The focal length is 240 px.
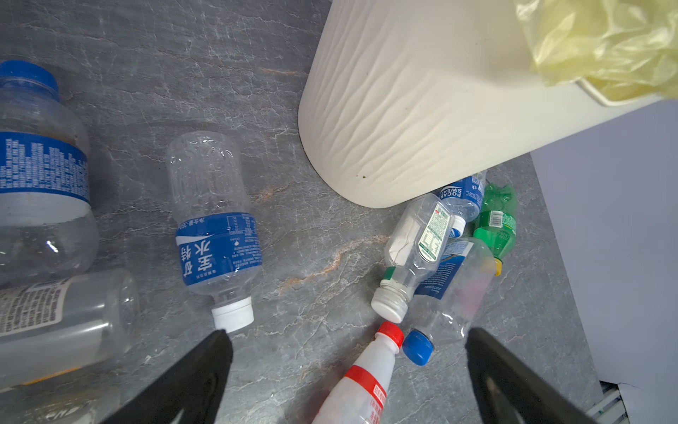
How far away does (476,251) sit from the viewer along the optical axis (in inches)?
13.04

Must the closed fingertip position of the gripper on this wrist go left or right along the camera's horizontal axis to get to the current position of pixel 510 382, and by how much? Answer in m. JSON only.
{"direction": "right", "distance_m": 0.050}

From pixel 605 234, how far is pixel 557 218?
87 millimetres

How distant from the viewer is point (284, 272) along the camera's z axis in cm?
26.7

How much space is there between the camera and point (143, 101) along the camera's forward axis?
249 millimetres

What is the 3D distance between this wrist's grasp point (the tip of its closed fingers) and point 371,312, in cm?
22.4

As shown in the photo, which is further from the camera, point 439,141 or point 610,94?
point 439,141

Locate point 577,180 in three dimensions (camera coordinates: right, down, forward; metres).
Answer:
(0.565, -0.063, 0.575)

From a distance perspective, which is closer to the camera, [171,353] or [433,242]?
[171,353]

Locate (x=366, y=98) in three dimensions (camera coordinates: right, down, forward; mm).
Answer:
(19, -85, 196)

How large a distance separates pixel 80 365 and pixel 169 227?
4.28 inches

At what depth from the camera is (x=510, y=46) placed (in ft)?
0.390

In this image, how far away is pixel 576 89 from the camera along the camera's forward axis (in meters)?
0.128

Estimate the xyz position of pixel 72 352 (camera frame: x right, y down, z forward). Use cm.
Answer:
(-16.9, 8.4, 14.8)

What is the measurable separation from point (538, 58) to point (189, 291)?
29.2 cm

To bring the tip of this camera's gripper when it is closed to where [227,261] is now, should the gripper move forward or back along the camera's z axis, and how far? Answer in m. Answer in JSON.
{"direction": "forward", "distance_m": 0.095}

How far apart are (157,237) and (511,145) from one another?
31.3 centimetres

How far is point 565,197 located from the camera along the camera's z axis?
23.12 inches

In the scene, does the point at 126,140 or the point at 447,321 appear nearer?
the point at 126,140

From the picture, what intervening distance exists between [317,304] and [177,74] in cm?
29.5

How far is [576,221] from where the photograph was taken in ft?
1.860

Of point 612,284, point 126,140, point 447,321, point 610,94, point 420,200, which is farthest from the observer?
point 612,284

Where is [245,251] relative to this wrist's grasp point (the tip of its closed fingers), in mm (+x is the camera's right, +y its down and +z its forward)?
(-82, -17, 105)

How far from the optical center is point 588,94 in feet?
0.423

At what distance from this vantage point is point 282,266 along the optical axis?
0.268 meters

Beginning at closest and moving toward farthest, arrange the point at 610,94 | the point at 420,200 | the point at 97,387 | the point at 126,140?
the point at 610,94 → the point at 97,387 → the point at 126,140 → the point at 420,200

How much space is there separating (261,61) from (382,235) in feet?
0.932
